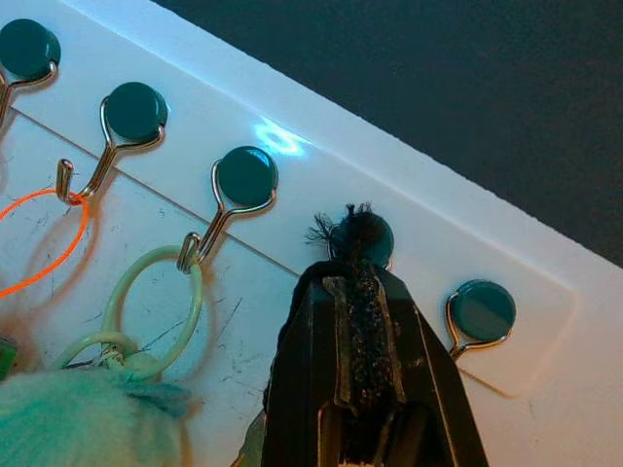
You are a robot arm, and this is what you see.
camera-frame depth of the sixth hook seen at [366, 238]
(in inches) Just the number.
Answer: 4.3
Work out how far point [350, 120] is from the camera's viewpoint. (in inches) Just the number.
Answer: 4.7
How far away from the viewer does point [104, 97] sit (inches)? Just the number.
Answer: 4.7
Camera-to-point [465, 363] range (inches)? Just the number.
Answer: 4.5
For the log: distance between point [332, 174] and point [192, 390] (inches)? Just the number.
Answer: 3.1
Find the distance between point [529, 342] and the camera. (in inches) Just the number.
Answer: 4.5
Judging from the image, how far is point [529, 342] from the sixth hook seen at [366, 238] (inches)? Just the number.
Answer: 2.2
